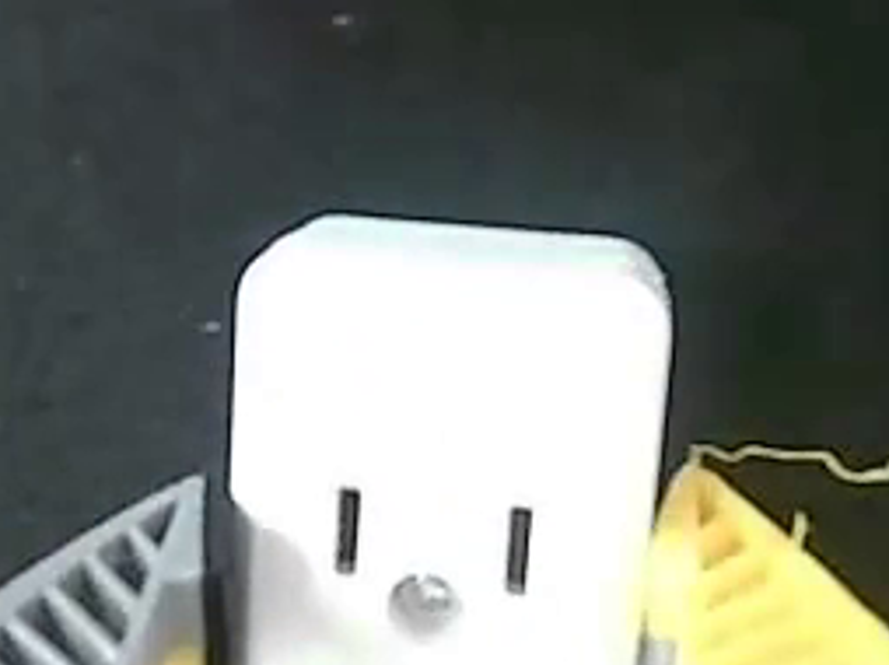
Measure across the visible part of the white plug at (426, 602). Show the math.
Real size ≈ 2.9 cm
Endpoints: (243, 588), (637, 619)
Size in the image = sqrt((637 - 243)^2 + (619 - 588)^2) = 395 px
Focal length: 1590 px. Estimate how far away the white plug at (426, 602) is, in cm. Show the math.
Distance from the camera = focal length * real size / size in the image = 1590 * 2.9 / 395 = 11.7 cm
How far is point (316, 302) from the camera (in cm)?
11.4
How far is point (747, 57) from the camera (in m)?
0.135
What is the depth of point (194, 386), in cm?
15.0
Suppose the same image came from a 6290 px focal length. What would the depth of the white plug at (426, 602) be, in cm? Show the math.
Distance from the camera = focal length * real size / size in the image = 6290 * 2.9 / 395 = 46.2 cm
